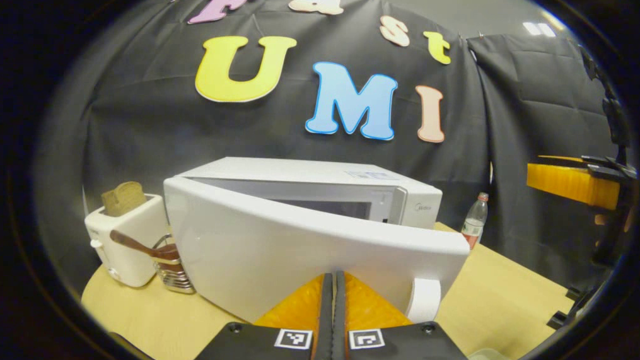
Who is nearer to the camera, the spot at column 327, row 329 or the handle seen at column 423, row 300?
Closer: the spot at column 327, row 329

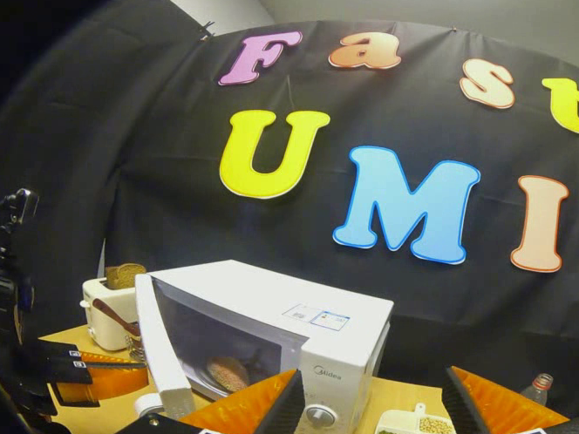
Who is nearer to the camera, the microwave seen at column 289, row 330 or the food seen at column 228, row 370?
Closer: the microwave

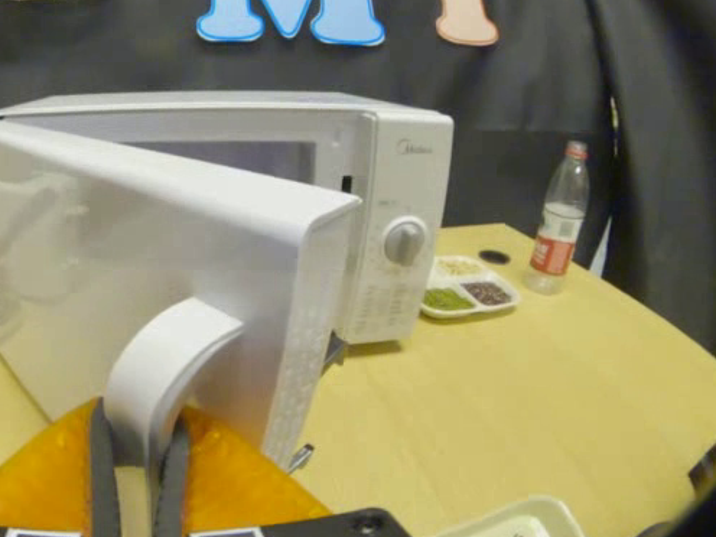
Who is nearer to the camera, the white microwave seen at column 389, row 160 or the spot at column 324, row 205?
Closer: the spot at column 324, row 205

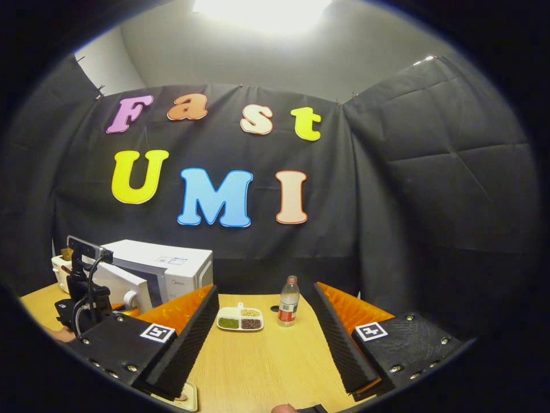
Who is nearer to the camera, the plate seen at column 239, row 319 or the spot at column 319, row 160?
Closer: the plate seen at column 239, row 319

